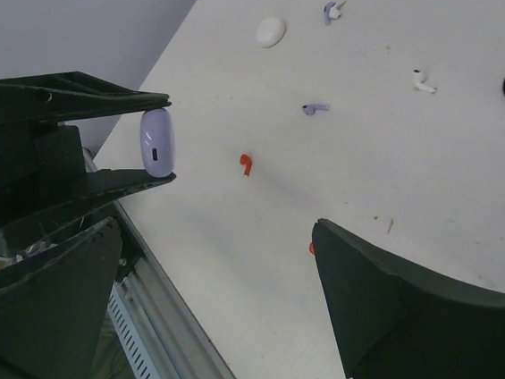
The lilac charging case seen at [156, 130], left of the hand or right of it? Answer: left
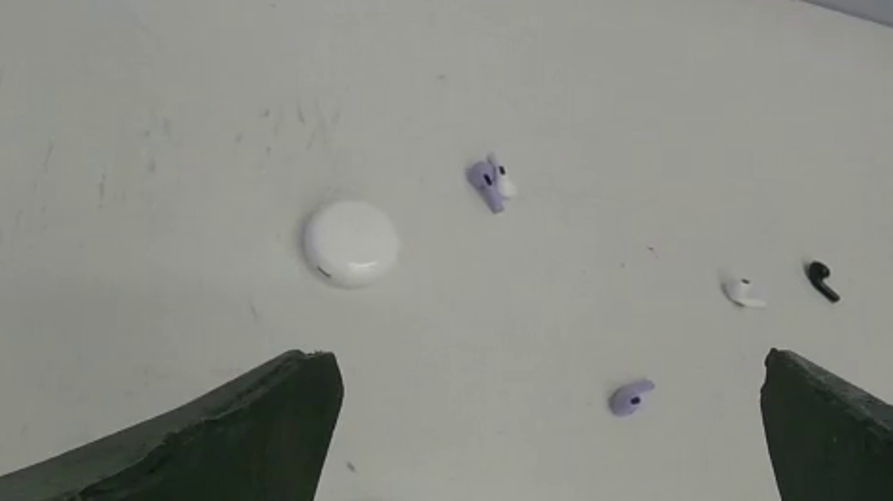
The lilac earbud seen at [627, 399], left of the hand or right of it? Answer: right
